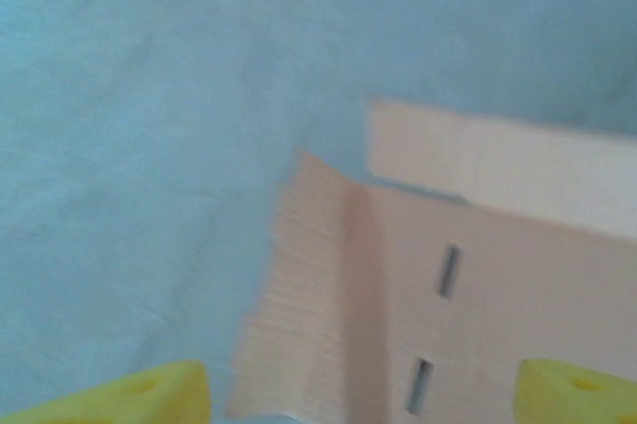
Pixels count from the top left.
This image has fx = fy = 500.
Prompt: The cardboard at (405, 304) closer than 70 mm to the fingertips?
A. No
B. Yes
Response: A

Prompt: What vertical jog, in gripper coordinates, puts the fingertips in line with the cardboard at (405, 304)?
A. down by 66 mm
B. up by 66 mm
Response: A

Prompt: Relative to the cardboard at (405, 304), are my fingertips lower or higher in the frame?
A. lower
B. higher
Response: A

